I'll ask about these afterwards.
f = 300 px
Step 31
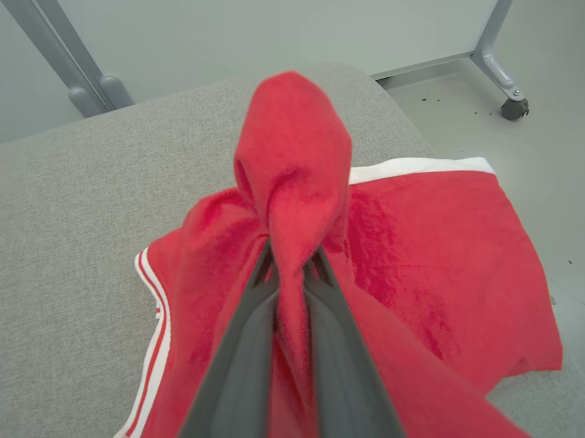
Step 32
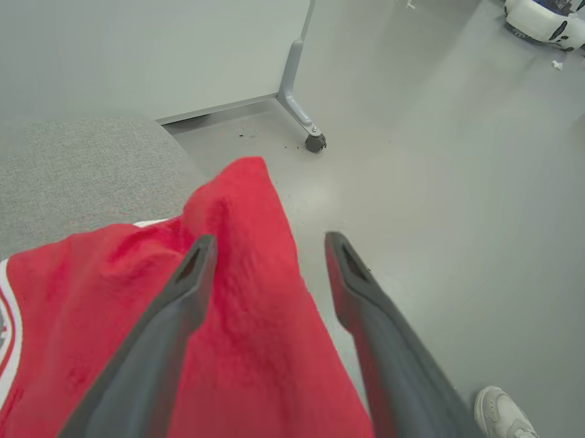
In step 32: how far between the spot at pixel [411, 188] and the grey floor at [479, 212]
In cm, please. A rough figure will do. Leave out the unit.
22
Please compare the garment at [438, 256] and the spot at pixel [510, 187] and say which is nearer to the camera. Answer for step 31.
garment at [438, 256]
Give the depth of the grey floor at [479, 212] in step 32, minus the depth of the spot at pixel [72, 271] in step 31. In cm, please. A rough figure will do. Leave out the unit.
70
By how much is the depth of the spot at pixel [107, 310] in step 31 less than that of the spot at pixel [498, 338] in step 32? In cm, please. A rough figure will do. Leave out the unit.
50
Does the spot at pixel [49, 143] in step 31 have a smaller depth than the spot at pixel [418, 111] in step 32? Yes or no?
yes
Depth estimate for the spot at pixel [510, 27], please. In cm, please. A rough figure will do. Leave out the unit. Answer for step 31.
95
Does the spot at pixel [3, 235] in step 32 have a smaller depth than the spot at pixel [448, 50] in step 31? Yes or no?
yes
